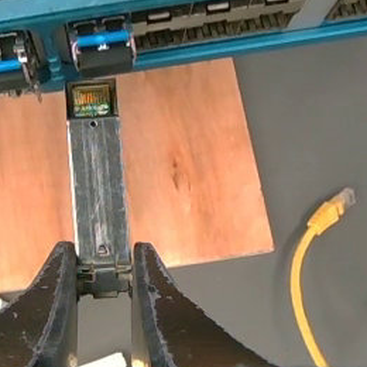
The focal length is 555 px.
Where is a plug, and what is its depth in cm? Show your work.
Location: (96, 167)
Endpoints: (73, 191), (124, 187)
Apparent span = √((124 - 73)² + (191 - 187)²) = 51 px
Physical span ≈ 1.3 cm
Depth = focal length × physical span / apparent span = 555 × 1.3 / 51 = 14.1 cm
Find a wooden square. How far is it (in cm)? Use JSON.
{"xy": [194, 174], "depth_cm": 40.1}
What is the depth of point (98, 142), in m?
0.140
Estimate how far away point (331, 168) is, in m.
0.407
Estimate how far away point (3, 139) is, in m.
0.415
